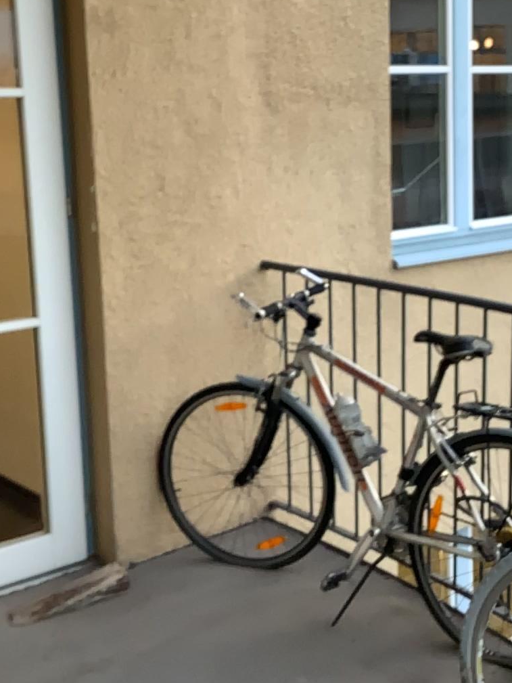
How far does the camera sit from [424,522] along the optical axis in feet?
11.7

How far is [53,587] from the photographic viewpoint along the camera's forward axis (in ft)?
12.6

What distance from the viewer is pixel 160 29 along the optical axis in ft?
12.5

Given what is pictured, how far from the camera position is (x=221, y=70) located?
397 cm

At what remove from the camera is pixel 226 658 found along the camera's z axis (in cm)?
331

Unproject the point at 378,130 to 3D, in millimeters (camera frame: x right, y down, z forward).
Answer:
(503, -863, 4402)

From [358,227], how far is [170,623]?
1755mm

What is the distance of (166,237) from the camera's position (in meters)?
3.94

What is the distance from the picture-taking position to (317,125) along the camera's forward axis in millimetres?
4276

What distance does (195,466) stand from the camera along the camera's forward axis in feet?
13.6

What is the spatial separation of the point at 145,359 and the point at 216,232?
54cm

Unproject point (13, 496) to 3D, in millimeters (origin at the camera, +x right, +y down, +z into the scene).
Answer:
(-950, 604, 4404)

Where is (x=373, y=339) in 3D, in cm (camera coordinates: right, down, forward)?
(46, -1, 427)

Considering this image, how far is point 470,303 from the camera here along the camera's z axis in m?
3.15

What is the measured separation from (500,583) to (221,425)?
1596mm
